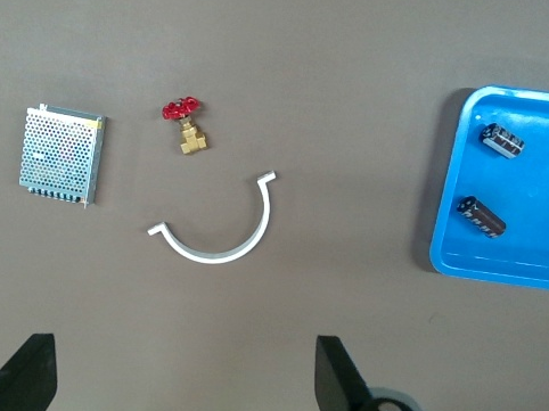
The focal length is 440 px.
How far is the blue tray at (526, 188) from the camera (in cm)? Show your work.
Real size ≈ 26.1 cm
Opposite edges: (500, 281), (524, 91)
Size in the image = √((524 - 500)² + (281 - 91)²) = 192 px
Distance = focal length × real size / size in the image = 440 × 26.1 / 192 = 59.8 cm
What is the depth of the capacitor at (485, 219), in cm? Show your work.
Real size ≈ 7.0 cm
Opposite edges: (461, 199), (501, 233)
Size in the image = √((501 - 461)² + (233 - 199)²) = 52 px
Distance = focal length × real size / size in the image = 440 × 7.0 / 52 = 59.2 cm
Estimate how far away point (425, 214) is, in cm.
63.5
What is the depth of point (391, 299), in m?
0.660
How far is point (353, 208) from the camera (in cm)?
63.8
